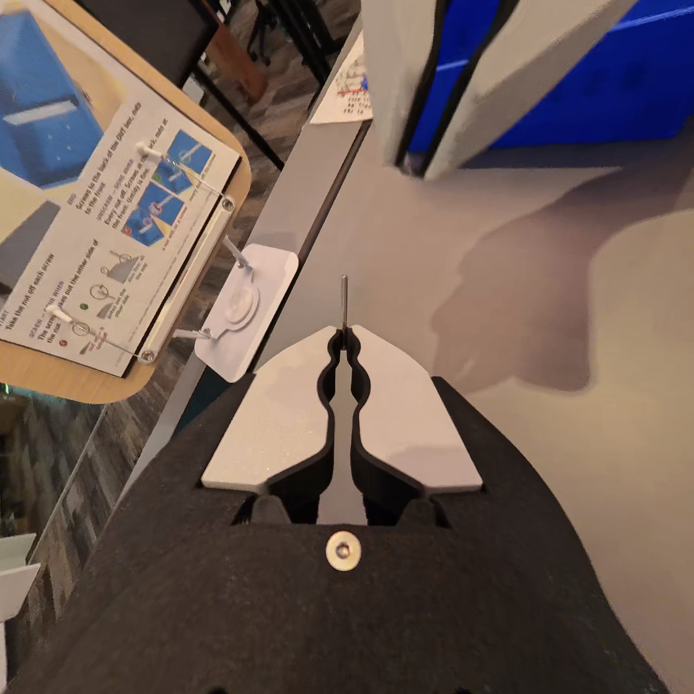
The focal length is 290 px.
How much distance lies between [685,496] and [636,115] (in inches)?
11.28

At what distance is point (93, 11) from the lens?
2.078 feet

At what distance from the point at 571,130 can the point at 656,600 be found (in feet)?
1.21

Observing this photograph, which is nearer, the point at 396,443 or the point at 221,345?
the point at 396,443

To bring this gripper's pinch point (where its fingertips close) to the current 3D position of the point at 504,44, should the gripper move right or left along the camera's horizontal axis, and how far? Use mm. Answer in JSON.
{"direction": "right", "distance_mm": 33}

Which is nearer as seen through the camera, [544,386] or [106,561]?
[106,561]

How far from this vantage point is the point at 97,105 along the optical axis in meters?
0.27

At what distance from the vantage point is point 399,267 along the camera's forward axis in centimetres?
35.0

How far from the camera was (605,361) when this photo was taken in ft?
0.73

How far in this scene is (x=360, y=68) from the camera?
1.705ft

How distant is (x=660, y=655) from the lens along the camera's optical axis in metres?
0.17

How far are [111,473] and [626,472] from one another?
108.27 inches

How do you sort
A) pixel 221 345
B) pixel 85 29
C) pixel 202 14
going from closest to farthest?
pixel 85 29, pixel 221 345, pixel 202 14

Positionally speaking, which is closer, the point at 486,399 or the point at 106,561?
the point at 106,561

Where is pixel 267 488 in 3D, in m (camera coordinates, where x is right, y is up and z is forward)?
(-0.017, -0.031, 0.063)

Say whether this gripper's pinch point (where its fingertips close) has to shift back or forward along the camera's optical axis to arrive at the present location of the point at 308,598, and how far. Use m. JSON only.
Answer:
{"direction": "back", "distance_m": 0.101}

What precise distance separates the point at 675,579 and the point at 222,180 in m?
0.49

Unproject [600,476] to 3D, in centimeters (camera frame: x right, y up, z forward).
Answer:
(18.0, -9.2, 20.6)

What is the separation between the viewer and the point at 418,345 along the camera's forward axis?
1.011 ft

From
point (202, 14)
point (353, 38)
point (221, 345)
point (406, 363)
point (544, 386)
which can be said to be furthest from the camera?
point (202, 14)

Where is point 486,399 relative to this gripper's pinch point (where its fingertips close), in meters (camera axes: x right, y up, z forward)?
(0.125, -0.055, 0.115)

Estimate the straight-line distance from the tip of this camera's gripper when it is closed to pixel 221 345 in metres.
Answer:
0.41

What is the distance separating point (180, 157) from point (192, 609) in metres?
0.39

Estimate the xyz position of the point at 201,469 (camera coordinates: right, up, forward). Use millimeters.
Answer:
(-33, -28, 66)

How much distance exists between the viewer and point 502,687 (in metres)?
0.04

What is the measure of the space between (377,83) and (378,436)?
88 millimetres

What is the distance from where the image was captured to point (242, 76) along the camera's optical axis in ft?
7.76
